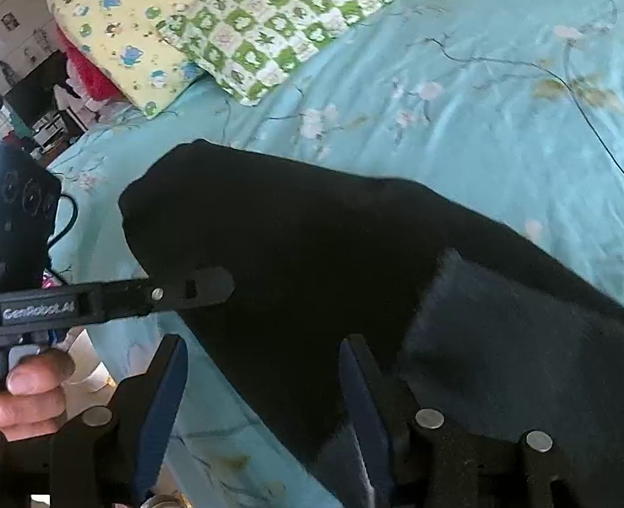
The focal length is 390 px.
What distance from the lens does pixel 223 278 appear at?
0.646ft

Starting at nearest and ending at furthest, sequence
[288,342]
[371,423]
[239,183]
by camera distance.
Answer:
[371,423] < [288,342] < [239,183]

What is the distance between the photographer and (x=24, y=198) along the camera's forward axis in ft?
0.575

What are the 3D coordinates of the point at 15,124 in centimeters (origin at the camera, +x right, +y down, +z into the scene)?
(-205.5, -90.9, 201.9)

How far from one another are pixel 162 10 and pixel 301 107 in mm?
332

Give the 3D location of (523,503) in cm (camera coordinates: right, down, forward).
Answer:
(4.3, 4.8, 5.5)

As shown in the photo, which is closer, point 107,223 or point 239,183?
point 239,183

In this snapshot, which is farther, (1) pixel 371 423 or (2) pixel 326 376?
(2) pixel 326 376

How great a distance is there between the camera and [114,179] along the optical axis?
1.657 feet

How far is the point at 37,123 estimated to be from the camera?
207.4 centimetres

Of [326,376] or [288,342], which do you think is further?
[288,342]

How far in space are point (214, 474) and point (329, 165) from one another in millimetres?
249

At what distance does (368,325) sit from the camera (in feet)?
0.627

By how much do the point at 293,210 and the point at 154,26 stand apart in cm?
47.4

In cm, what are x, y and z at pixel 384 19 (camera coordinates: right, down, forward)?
(11.3, -33.0, 47.3)

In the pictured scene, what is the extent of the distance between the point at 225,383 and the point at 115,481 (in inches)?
6.77

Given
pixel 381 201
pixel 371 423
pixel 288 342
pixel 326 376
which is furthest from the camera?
pixel 381 201

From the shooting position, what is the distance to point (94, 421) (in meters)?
0.069

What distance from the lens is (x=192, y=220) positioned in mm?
302

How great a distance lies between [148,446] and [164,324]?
0.232 meters

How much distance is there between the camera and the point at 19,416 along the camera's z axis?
5.40 inches

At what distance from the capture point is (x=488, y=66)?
0.995 ft

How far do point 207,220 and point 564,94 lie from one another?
304mm
